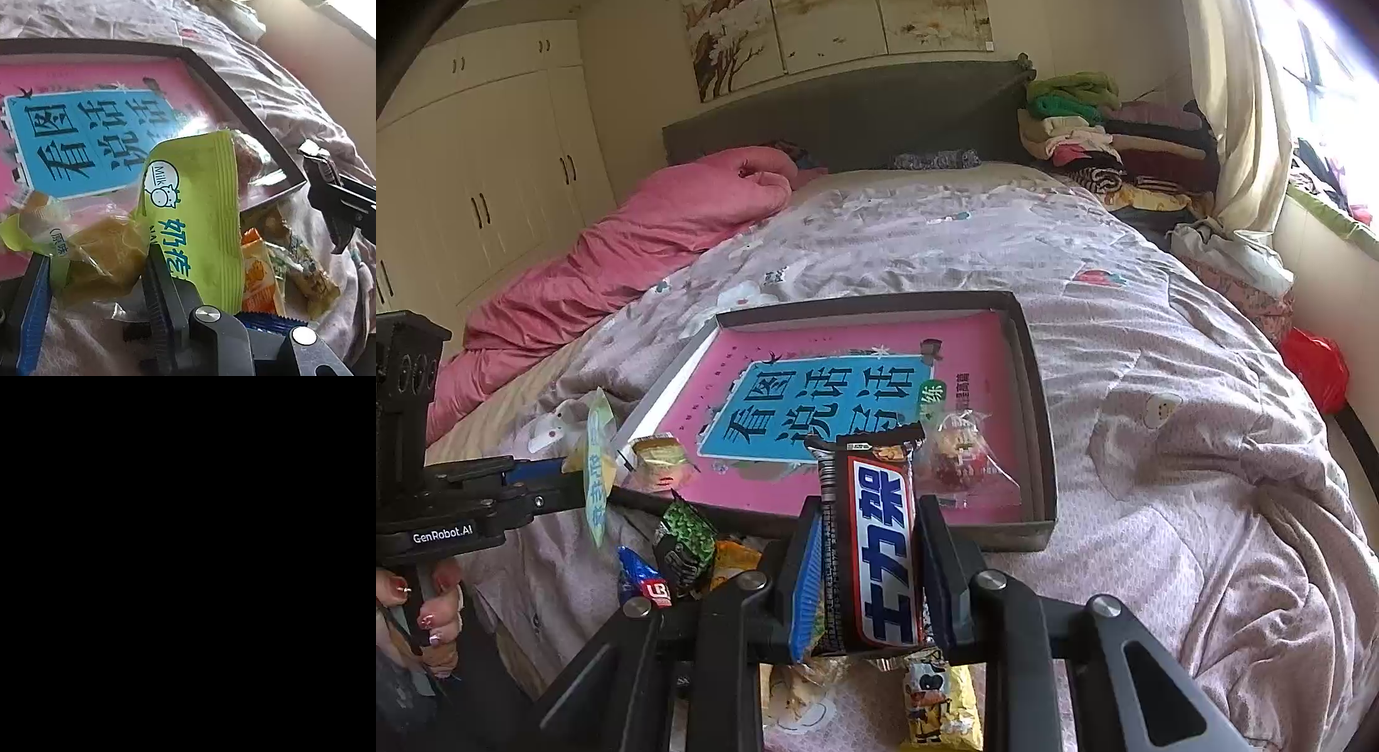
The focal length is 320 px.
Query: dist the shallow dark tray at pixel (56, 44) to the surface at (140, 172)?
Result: ~6.4 inches
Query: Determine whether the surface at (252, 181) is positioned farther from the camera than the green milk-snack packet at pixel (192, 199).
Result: yes
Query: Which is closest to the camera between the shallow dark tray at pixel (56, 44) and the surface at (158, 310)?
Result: the surface at (158, 310)
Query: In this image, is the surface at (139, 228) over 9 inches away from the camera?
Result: no
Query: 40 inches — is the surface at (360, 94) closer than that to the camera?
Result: no
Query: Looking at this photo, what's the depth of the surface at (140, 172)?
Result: ~10.0 inches
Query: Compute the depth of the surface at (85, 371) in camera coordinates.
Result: ~5.6 inches
